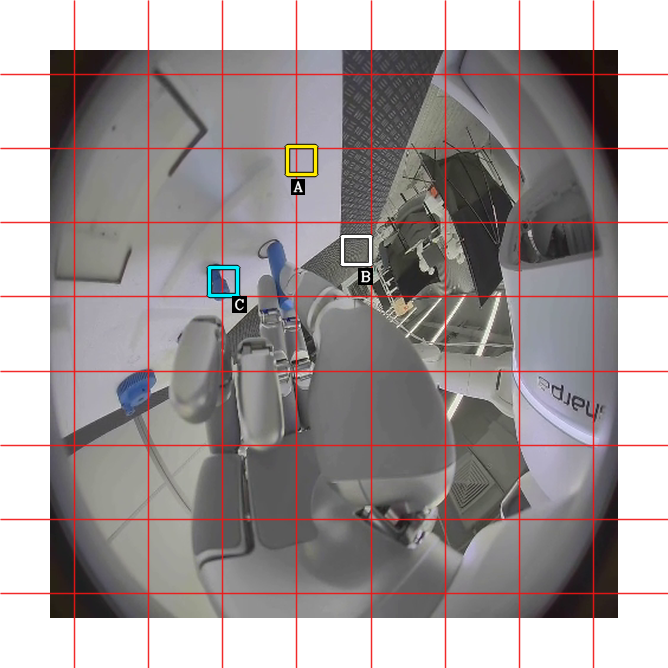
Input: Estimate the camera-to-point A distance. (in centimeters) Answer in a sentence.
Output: From where the picture was taken, point A is about 7.6 cm away.
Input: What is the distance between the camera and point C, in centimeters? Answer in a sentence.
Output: Looking through the camera, point C is about 10.0 cm away.
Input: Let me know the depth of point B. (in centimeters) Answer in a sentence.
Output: The depth of point B is 34.7 cm.
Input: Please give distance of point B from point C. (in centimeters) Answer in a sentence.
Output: The distance of point B from point C is about 31.1 cm.
